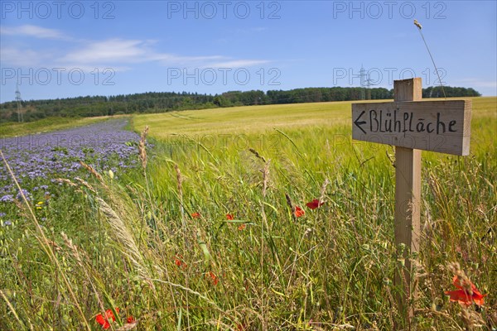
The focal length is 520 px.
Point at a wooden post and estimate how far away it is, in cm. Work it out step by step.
Location: (409, 145)
Edge pixels: (404, 326), (417, 78)
Size in pixels = sqrt((417 - 404)^2 + (326 - 78)^2) = 248 px
Physical size: about 77.4 cm
Depth = focal length * physical size / size in pixels = 520 * 77.4 / 248 = 162.3 cm
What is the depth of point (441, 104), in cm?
151.0
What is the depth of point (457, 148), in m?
1.484
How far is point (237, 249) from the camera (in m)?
1.748
